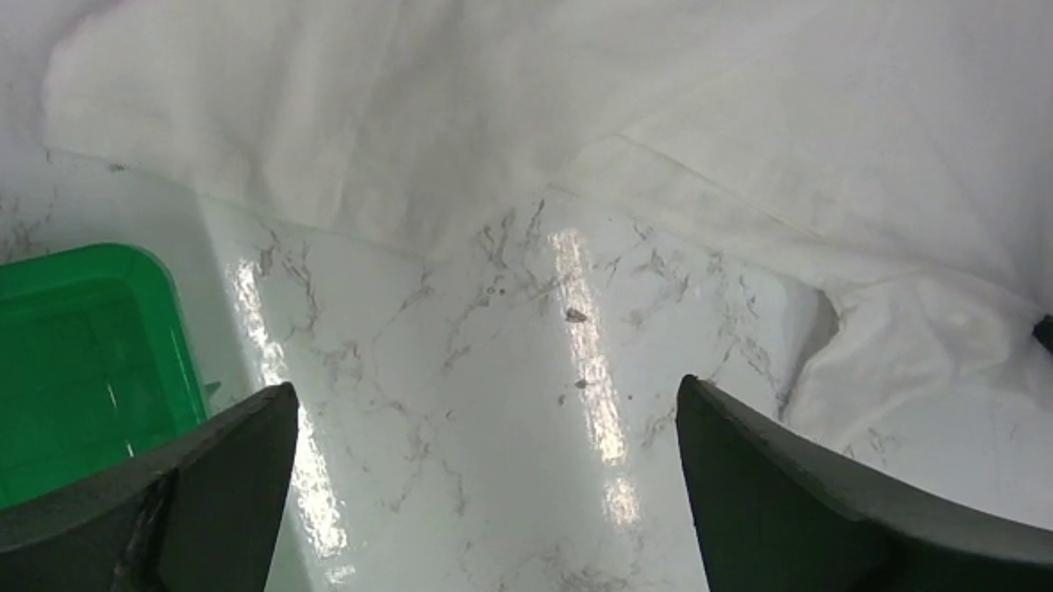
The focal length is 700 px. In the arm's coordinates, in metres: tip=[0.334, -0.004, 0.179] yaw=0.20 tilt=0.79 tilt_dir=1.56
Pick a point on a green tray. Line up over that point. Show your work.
Green tray: pixel (50, 364)
Spot straight below the gripper: (410, 310)
Error right in the picture ~ -0.147 m
Error up in the picture ~ -0.017 m
Picture right, in the arm's axes = (cos(yaw), sin(yaw)) = (cos(0.20), sin(0.20)) = (0.980, 0.199)
Picture up, in the arm's axes = (-sin(yaw), cos(yaw)) = (-0.199, 0.980)
Move = error right * picture right + error up * picture up = -0.147 * (0.980, 0.199) + (-0.017) * (-0.199, 0.980) = (-0.141, -0.046) m
Target = tip + move = (0.334, -0.004) + (-0.141, -0.046) = (0.193, -0.050) m
Length of the move = sqrt((-0.141)**2 + (-0.046)**2) = 0.148 m
Already lined up (within 0.02 m)? 0.148 >= 0.02, so no
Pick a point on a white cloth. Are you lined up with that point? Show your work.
White cloth: pixel (786, 66)
Spot straight below the gripper: (410, 310)
Error right in the picture ~ 0.186 m
Error up in the picture ~ 0.116 m
Picture right, in the arm's axes = (cos(yaw), sin(yaw)) = (cos(0.20), sin(0.20)) = (0.980, 0.199)
Picture up, in the arm's axes = (-sin(yaw), cos(yaw)) = (-0.199, 0.980)
Move = error right * picture right + error up * picture up = 0.186 * (0.980, 0.199) + 0.116 * (-0.199, 0.980) = (0.159, 0.151) m
Target = tip + move = (0.334, -0.004) + (0.159, 0.151) = (0.493, 0.147) m
Length of the move = sqrt(0.159**2 + 0.151**2) = 0.219 m
Lined up (within 0.02 m)? 0.219 >= 0.02, so no
